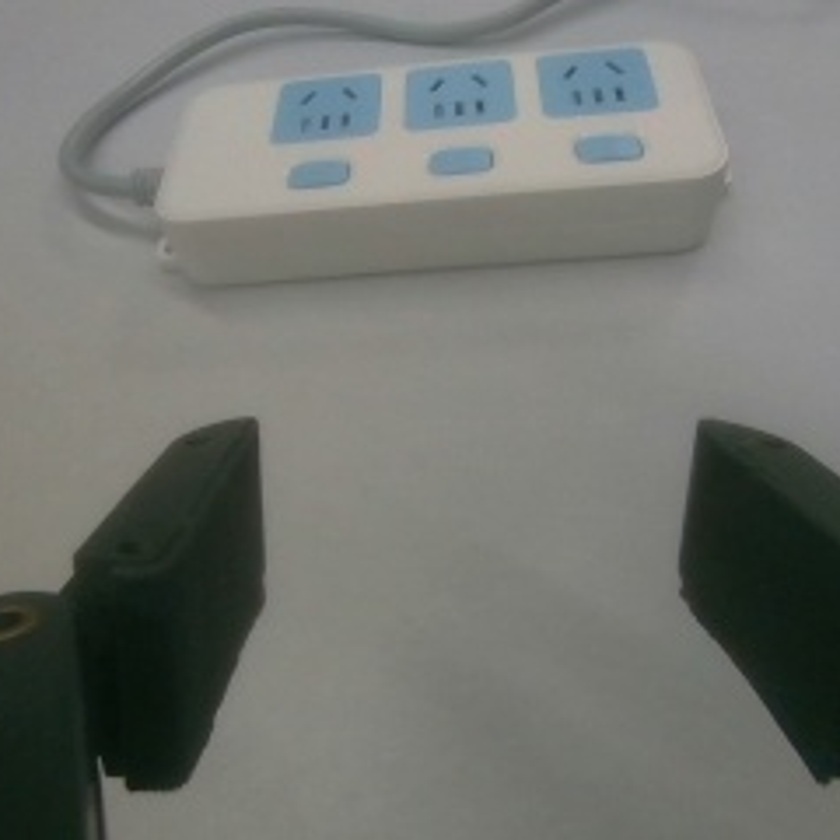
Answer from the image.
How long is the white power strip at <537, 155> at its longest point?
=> Approximately 16.3 centimeters.
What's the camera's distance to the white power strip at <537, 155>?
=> 21.8 centimeters from the camera.
